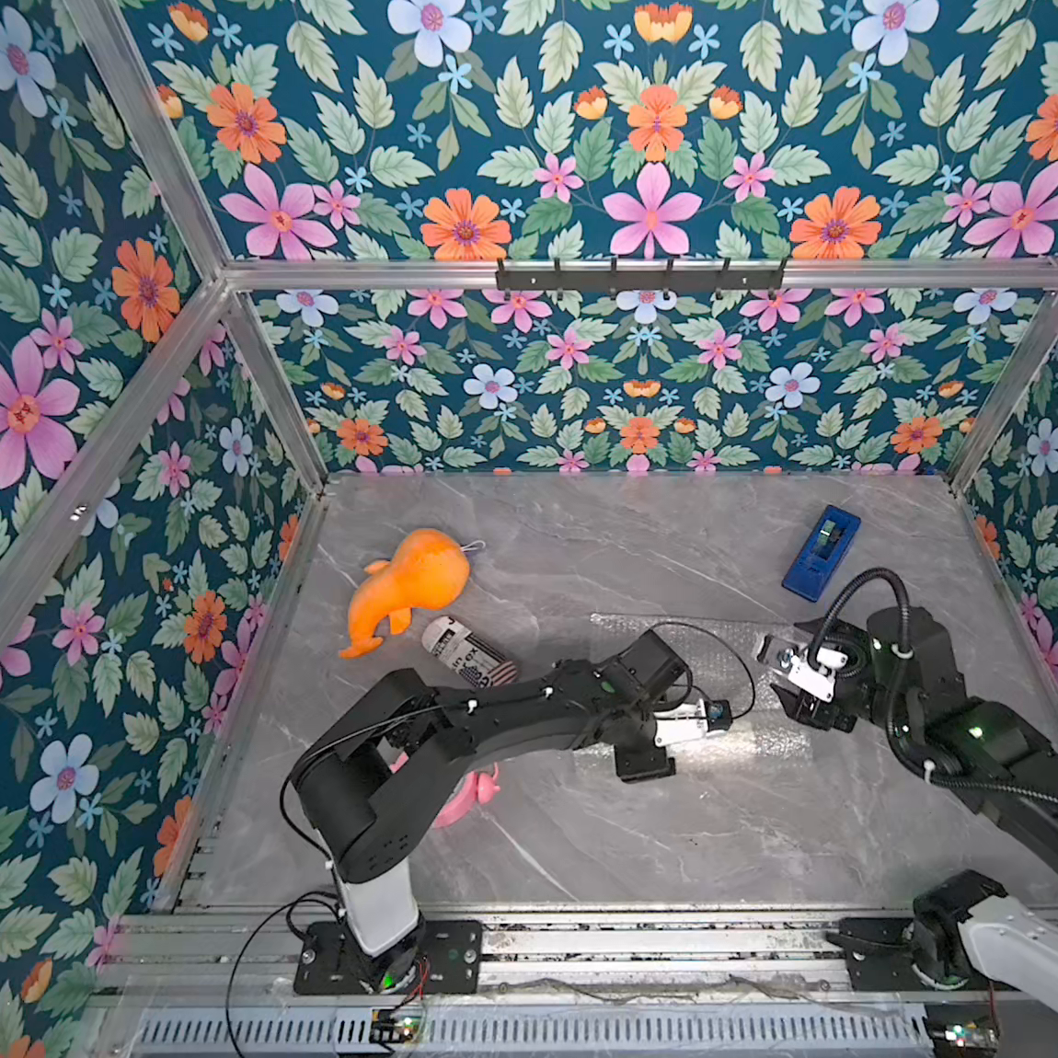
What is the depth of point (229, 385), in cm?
101.1
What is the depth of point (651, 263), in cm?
95.6
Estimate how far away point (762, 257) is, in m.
0.95
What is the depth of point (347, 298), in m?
0.98
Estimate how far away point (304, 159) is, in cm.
84.1
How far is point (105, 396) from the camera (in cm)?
76.4
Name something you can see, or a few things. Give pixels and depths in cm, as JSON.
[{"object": "blue rectangular box", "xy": [818, 562], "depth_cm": 104.1}]
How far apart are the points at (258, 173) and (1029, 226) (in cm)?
101.8
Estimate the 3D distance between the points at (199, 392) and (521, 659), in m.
0.58
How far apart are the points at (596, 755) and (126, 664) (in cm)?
57.5
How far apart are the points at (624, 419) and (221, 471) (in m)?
0.64
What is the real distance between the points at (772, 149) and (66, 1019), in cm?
125.7
